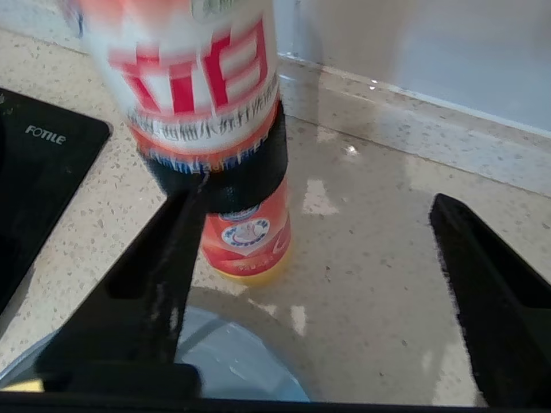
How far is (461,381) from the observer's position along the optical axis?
21.2 cm

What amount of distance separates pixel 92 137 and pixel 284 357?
0.654 ft

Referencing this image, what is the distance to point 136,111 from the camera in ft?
0.331

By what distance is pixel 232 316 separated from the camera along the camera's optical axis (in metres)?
0.225

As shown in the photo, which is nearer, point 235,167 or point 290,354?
point 235,167

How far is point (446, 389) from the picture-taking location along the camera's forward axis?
0.690ft

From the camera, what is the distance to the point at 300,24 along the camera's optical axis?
0.800 feet

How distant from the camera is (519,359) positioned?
73mm

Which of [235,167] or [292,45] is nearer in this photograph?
[235,167]

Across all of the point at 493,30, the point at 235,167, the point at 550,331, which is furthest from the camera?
the point at 493,30

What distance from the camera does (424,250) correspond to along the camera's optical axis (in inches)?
9.58

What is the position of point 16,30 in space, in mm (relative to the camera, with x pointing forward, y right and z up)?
(307, -211, 144)

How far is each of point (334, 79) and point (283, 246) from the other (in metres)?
0.130

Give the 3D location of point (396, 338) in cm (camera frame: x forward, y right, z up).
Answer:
(22.1, 7.3, -8.0)

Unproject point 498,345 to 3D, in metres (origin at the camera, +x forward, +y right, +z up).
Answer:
(0.081, 0.050, -0.031)

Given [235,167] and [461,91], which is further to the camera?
[461,91]

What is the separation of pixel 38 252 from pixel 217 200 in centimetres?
17.1

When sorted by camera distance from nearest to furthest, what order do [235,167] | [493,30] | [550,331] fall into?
[550,331] → [235,167] → [493,30]

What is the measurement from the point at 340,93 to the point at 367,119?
0.027 meters

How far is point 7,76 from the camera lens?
292 millimetres

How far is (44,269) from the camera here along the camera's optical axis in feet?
0.763

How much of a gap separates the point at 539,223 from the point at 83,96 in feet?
1.135

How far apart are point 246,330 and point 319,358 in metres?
0.047
